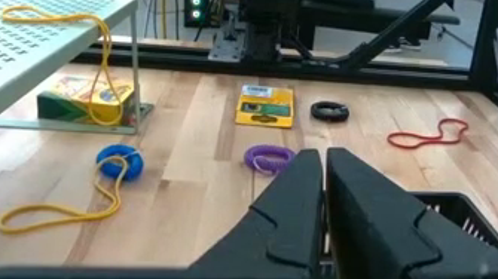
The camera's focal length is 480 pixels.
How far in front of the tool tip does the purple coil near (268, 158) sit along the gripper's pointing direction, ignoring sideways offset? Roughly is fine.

The purple coil near (268, 158) is 14 inches ahead.

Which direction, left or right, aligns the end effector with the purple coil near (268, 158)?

Left, no doubt.

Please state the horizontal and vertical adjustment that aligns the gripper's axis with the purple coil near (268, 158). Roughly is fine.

Move the gripper 1 inch left and 8 inches down.

